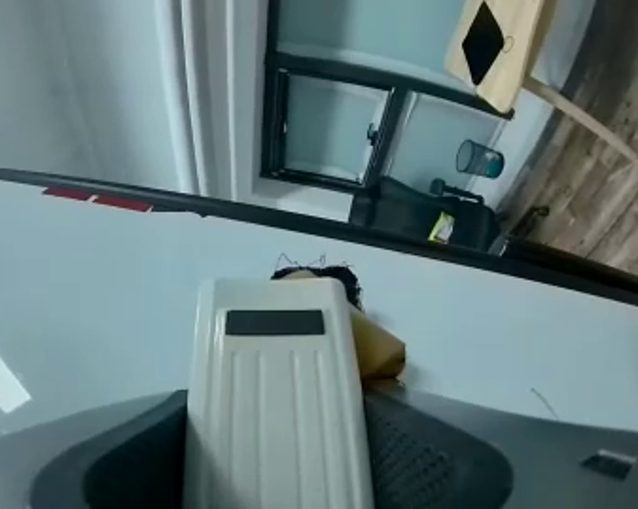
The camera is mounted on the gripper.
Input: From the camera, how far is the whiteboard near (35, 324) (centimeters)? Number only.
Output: 9.7
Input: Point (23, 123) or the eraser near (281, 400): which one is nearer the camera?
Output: eraser near (281, 400)
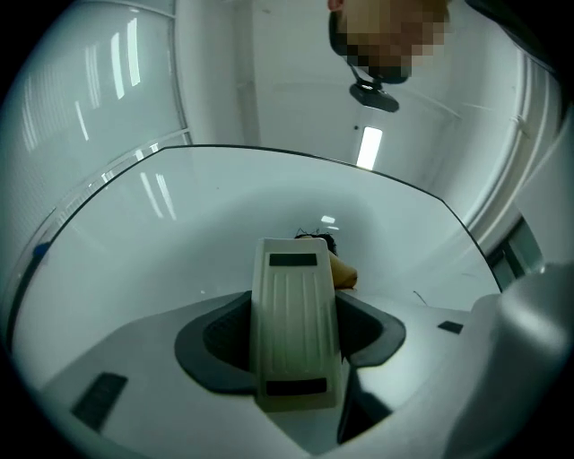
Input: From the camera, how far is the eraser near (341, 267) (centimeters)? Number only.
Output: 10.1
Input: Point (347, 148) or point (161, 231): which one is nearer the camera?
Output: point (161, 231)
